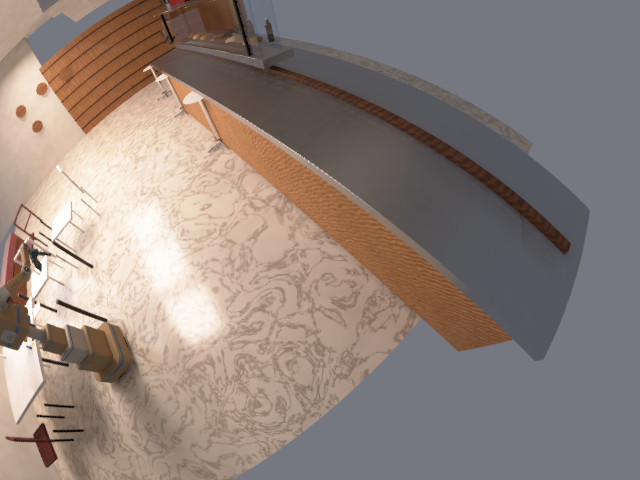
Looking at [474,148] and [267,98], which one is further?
[267,98]

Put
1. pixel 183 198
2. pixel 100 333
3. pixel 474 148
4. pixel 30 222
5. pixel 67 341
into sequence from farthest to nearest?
pixel 30 222 > pixel 183 198 > pixel 100 333 > pixel 67 341 > pixel 474 148

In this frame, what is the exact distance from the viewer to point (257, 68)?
6.107 feet

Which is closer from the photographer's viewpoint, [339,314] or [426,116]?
[426,116]

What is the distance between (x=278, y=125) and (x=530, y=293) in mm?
1551

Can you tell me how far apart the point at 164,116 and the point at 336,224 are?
4.196m

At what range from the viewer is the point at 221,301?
81.89 inches

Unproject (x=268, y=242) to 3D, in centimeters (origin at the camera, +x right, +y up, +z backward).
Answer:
(-47.1, -2.3, -230.7)

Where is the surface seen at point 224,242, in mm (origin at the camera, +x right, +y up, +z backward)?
(-923, -24, -2355)

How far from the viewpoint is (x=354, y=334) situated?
6.098 feet

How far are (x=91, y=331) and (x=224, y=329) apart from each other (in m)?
1.381

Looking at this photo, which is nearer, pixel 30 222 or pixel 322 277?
pixel 322 277

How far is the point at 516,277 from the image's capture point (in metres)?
0.837

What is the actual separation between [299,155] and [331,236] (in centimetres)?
109.7

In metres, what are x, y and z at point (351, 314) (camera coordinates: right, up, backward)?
(0.247, -0.583, -1.935)

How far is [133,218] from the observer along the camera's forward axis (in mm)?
2675

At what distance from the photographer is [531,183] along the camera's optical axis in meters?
1.043

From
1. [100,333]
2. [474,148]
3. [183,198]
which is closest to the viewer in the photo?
[474,148]

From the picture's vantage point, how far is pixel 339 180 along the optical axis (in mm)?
1140

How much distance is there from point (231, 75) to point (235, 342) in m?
2.313

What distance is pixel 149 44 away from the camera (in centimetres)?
423.9

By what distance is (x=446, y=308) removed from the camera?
1.419 m

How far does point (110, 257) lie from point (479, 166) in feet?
12.214
